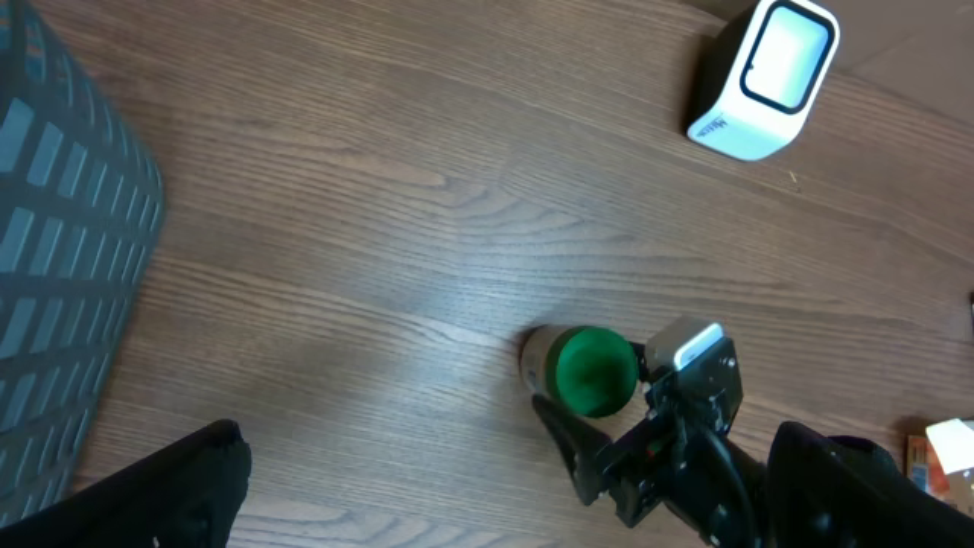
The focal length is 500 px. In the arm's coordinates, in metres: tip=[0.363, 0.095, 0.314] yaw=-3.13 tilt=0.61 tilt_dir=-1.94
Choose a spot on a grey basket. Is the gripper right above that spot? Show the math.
Grey basket: pixel (79, 172)
Where the gripper would land: (388, 355)
Error right in the picture ≈ -0.152 m
Error up in the picture ≈ 0.092 m
Picture right, in the arm's axes = (cos(yaw), sin(yaw)) = (cos(-3.13), sin(-3.13)) = (-1.000, -0.012)
Picture up, in the arm's axes = (-sin(yaw), cos(yaw)) = (0.012, -1.000)
Move = error right × picture right + error up × picture up = -0.152 × (-1.000, -0.012) + 0.092 × (0.012, -1.000) = (0.153, -0.090) m
Goal = tip + move = (0.363, 0.095) + (0.153, -0.090) = (0.516, 0.005) m
Length of the move = √(0.153² + (-0.090)²) = 0.178 m
Lined up (within 0.02 m)? 0.178 ≥ 0.02, so no
